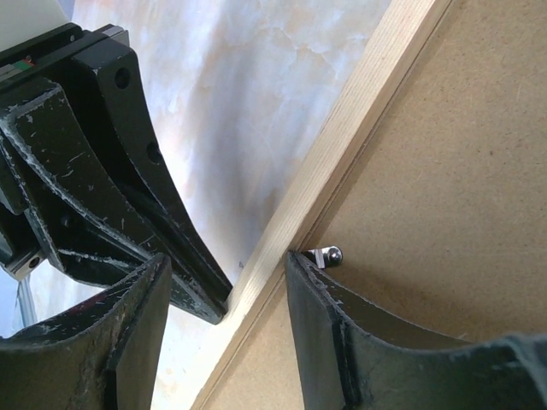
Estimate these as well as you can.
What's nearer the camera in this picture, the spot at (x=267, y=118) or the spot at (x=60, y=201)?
spot at (x=60, y=201)
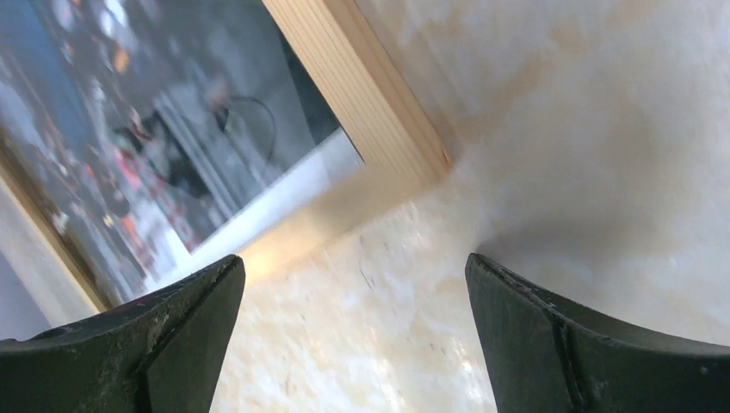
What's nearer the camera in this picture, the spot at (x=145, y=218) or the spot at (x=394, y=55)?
spot at (x=394, y=55)
